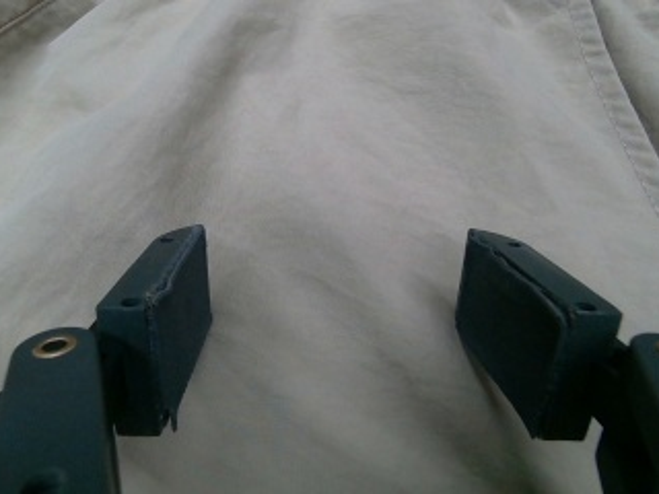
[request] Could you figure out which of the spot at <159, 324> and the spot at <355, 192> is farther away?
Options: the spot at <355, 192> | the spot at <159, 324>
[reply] the spot at <355, 192>
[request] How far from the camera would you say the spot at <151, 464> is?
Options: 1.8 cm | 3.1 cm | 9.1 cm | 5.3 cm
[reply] 9.1 cm
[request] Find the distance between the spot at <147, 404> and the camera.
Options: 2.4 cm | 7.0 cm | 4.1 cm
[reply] 7.0 cm
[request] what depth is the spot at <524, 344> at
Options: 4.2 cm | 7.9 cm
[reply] 7.9 cm
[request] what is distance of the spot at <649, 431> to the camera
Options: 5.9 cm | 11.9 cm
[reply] 5.9 cm
